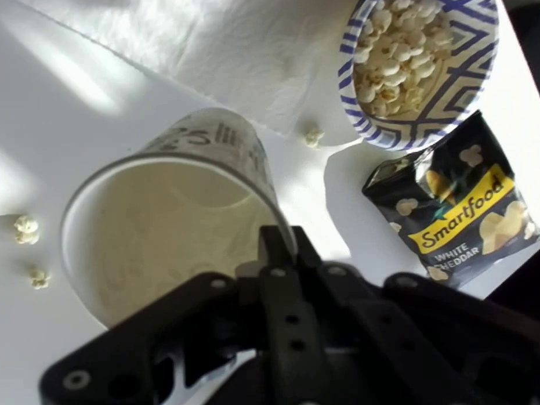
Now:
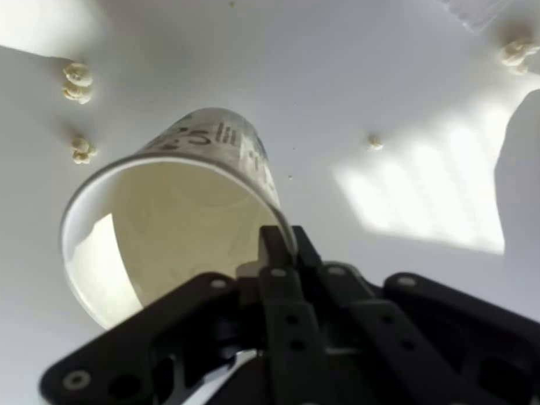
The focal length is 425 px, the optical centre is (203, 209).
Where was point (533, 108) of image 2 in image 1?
[333, 165]
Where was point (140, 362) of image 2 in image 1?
on the gripper
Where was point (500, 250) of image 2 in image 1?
[348, 254]
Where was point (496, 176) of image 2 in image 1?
[328, 209]
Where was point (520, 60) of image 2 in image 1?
[316, 143]
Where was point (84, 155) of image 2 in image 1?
[42, 281]
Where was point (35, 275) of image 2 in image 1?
[12, 392]
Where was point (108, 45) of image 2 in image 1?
[44, 197]
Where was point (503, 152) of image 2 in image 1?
[327, 194]
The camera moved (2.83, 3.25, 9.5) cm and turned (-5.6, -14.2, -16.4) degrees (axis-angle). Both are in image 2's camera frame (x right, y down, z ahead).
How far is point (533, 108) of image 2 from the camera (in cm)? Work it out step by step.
In image 1: (333, 165)
Lens distortion: small
Without the rotation = (333, 165) rotated by (5.6, 14.2, 16.4) degrees = (476, 175)
Shift in y = 175 - 108 = 67 px
Pixels from centre = 175 - 209 = -34 px
Depth = (focal length × move down - pixels from centre × move ahead) / shift = (425 × 3.25 - (-34) × 9.5) / 67 = (1381.25 - (-323)) / 67 = 1704.25 / 67 = 25.4 cm
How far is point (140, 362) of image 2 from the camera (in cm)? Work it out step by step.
In image 1: it moves with the camera, so can't triangulate
Depth by eye ≈ 9.0 cm
